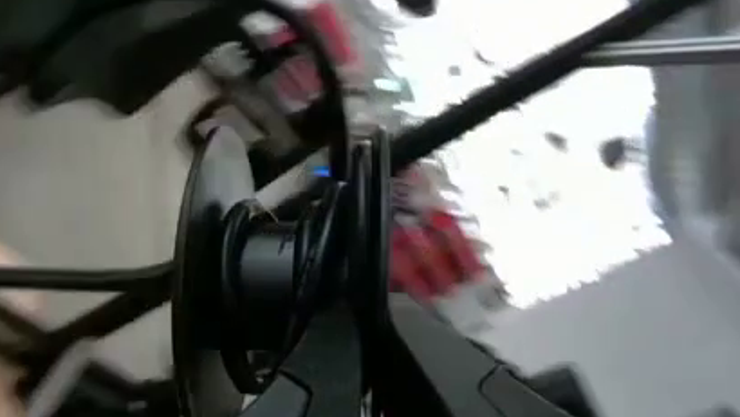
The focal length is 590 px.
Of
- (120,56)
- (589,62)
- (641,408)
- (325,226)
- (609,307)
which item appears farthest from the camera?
(609,307)

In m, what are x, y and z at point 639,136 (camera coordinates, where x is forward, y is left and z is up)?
(3.697, -1.614, 0.434)

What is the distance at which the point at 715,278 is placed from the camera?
10.667ft

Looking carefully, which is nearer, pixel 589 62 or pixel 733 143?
pixel 589 62

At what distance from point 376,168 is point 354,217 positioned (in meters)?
0.01

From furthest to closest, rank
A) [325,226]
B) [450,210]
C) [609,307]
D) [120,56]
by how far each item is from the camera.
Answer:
[450,210] > [609,307] > [120,56] > [325,226]

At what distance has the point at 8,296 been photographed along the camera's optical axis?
768mm

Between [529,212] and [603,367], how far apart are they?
103.9 centimetres

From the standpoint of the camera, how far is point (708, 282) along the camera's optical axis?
127.87 inches

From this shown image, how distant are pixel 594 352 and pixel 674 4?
285.8 centimetres

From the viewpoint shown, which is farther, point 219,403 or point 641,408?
point 641,408

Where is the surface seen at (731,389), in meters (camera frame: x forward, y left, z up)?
(2.788, -1.628, -0.819)

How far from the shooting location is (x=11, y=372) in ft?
2.35

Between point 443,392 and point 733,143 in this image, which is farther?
point 733,143

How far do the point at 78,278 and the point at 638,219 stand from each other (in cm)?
349.5

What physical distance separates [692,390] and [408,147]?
9.013 ft

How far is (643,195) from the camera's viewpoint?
11.916ft

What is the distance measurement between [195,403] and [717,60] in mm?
673

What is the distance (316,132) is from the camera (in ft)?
0.69

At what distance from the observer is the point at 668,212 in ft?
11.71

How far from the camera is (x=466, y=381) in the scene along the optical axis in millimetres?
71

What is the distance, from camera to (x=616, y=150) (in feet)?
12.29

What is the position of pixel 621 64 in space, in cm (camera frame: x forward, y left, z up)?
(67.7, -27.6, 15.9)
